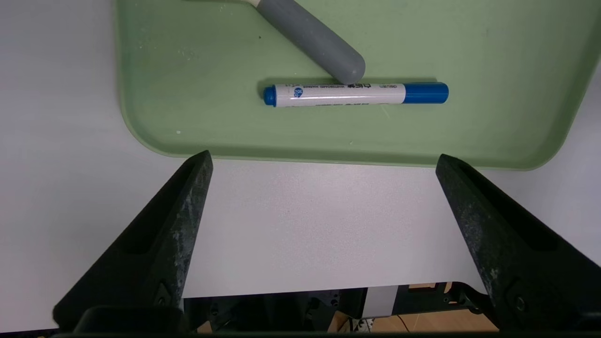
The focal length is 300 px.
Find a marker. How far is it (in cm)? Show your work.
Location: (347, 94)
Opposite edges: (261, 96), (448, 93)
Apparent size = sqrt((448 - 261)^2 + (96 - 93)^2) = 187 px
Physical size: about 14.7 cm
Distance = focal length * physical size / apparent size = 300 * 14.7 / 187 = 23.6 cm
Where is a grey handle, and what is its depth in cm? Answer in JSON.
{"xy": [314, 42], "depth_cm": 20.1}
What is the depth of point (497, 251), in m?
0.085
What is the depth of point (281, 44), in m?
0.214
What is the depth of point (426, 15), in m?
0.228
